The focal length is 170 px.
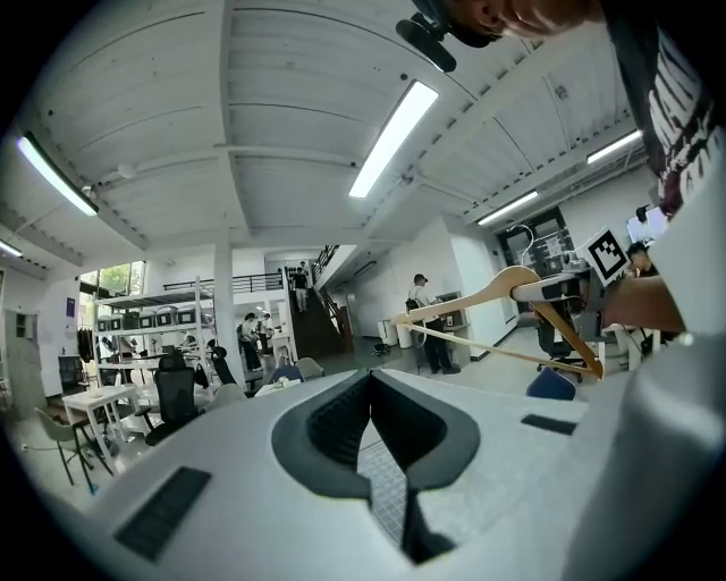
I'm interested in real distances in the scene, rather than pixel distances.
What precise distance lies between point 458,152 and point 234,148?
227.5cm

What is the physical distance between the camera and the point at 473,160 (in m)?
1.684

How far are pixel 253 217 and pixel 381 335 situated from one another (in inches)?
145.53

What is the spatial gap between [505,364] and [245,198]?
4298 millimetres

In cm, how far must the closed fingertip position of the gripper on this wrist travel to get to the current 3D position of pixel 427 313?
22.7

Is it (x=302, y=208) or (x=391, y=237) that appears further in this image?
(x=391, y=237)

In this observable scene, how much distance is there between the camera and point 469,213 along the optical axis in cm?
307.2

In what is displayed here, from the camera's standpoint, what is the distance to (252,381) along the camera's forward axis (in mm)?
1894

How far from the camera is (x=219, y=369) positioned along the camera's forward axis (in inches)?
56.89

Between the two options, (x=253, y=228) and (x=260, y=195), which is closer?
(x=260, y=195)

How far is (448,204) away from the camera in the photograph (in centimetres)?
270.9

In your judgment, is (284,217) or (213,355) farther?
(284,217)

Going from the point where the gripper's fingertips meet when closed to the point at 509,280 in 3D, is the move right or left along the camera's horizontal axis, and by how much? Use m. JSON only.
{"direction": "right", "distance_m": 0.232}

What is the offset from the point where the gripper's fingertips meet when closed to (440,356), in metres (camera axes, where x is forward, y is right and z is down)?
(2.454, 1.244, 1.087)

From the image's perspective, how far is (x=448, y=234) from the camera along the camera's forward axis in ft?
9.342

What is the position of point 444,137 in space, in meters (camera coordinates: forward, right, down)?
(1.316, 0.810, -1.524)

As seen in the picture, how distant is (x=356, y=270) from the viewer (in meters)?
5.072

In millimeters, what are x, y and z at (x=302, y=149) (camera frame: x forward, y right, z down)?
(1158, -519, -1160)

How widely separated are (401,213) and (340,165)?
4.914ft

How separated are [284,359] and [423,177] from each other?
4.438 m

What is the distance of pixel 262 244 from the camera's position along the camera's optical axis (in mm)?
2396

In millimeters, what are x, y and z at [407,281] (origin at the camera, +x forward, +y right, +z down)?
(3898, 1008, -130)

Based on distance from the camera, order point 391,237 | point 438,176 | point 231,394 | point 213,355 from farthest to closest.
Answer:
point 391,237
point 438,176
point 213,355
point 231,394

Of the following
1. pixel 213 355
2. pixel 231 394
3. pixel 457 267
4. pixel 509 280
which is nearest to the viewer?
pixel 509 280

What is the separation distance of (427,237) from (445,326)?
1771 mm

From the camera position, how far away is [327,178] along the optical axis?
5.844ft

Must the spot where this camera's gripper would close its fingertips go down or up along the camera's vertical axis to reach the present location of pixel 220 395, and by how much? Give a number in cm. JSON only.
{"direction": "down", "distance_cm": 99.4}
